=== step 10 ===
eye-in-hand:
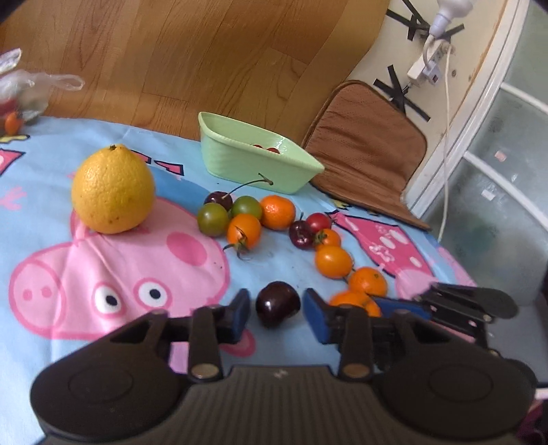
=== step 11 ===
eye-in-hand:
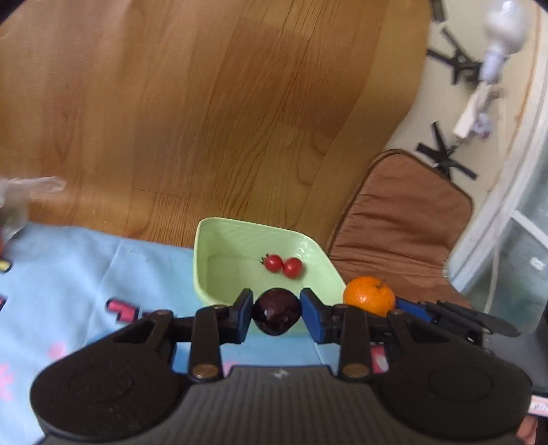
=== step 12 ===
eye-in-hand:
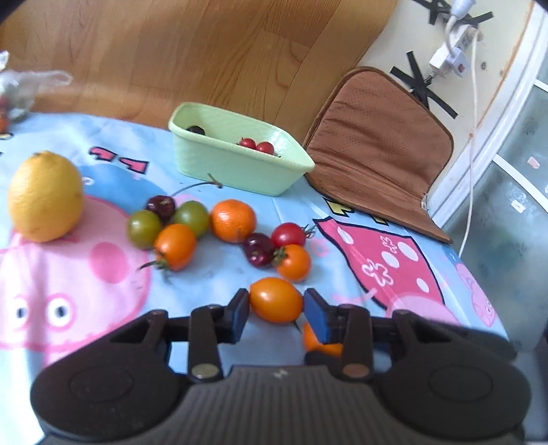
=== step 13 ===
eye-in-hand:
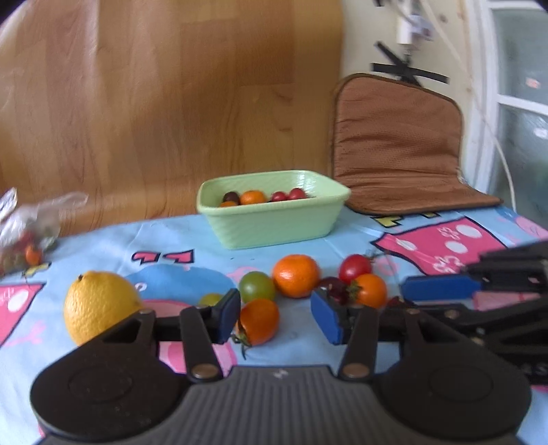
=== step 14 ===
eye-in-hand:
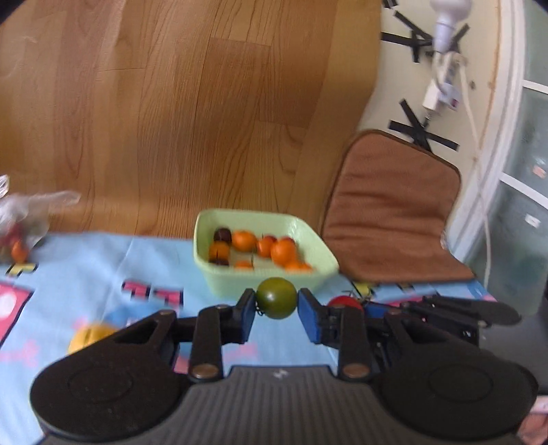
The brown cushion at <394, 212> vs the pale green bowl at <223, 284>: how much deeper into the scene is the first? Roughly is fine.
233mm
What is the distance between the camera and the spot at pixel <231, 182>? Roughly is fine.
411mm
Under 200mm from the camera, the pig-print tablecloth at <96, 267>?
No
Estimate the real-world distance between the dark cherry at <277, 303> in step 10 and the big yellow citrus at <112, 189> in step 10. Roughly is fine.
124mm
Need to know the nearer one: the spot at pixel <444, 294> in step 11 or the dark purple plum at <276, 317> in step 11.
The dark purple plum at <276, 317> in step 11
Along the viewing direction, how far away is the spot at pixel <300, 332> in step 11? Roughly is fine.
262mm
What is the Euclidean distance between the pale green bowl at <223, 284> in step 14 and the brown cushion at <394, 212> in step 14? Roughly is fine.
393mm
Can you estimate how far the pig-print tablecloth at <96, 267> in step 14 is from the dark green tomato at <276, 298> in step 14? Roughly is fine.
265mm
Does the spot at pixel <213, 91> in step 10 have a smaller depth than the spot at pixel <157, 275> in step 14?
No
